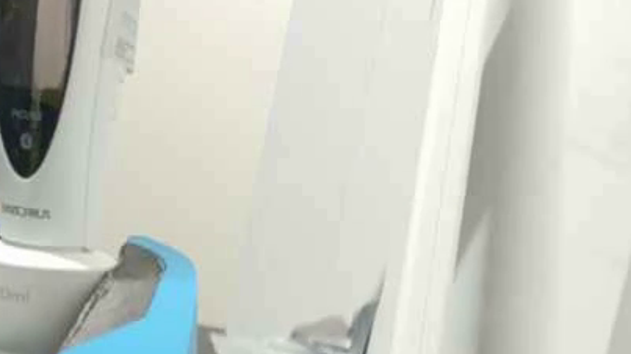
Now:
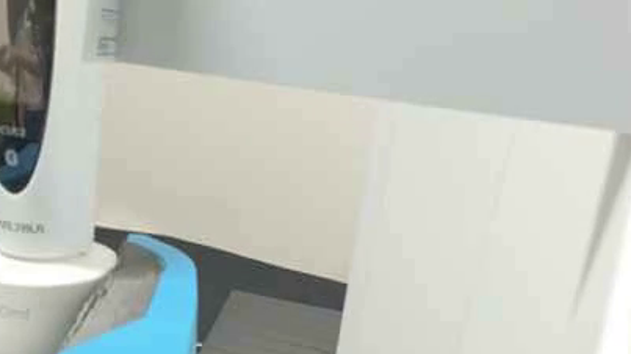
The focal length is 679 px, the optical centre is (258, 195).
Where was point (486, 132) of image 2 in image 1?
[360, 53]
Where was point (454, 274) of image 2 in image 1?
[340, 154]
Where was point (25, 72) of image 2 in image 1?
moved
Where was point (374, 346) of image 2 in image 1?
[271, 260]
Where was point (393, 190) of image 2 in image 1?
[287, 139]
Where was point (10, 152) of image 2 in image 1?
moved
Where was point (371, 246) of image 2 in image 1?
[267, 192]
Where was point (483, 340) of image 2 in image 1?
[363, 176]
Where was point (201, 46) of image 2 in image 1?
out of view
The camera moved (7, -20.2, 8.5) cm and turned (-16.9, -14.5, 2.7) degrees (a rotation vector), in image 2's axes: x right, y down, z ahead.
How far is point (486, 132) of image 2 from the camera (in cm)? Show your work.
In image 1: (360, 53)
Lens distortion: small
With the camera's turn undone = (360, 53) rotated by (16.9, 14.5, -2.7) degrees = (559, -210)
Parallax in y = -210 - 132 = -342 px
Pixels from centre = -210 - 195 = -405 px
Depth = (focal length · move down - pixels from centre · move ahead) / parallax = (679 · (-20.2) - (-405) · 8.5) / (-342) = (-13715.8 - (-3442.5)) / (-342) = -10273.3 / (-342) = 30.0 cm
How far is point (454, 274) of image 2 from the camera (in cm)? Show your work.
In image 1: (340, 154)
Lens distortion: small
With the camera's turn undone = (340, 154) rotated by (16.9, 14.5, -2.7) degrees = (530, -77)
Parallax in y = -77 - 274 = -351 px
Pixels from centre = -77 - 195 = -272 px
Depth = (focal length · move down - pixels from centre · move ahead) / parallax = (679 · (-20.2) - (-272) · 8.5) / (-351) = (-13715.8 - (-2312)) / (-351) = -11403.8 / (-351) = 32.5 cm
